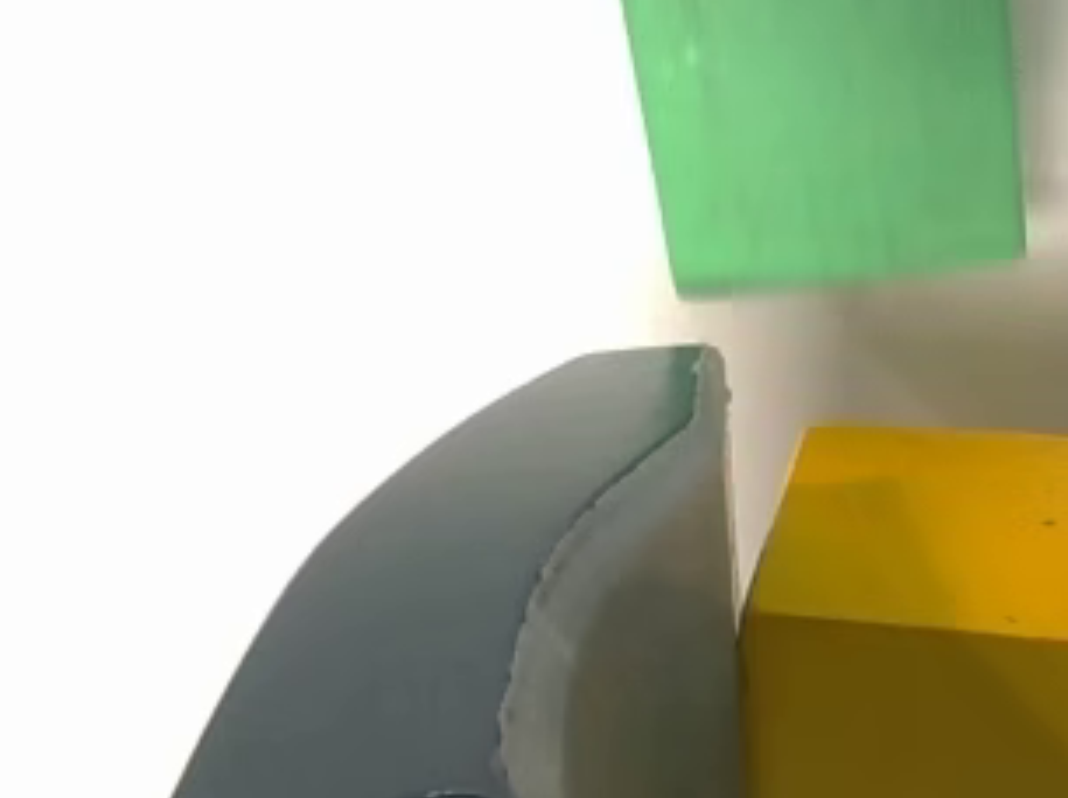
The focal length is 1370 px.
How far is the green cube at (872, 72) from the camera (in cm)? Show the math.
Actual size ≈ 3.8 cm
Edge pixels: (640, 105), (1011, 53)
Size in the image = √((1011 − 640)² + (105 − 53)²) = 375 px
Distance from the camera = focal length × actual size / size in the image = 1370 × 3.8 / 375 = 13.9 cm
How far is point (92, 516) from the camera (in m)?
0.229
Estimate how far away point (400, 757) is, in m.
0.078
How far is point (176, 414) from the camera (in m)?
0.217
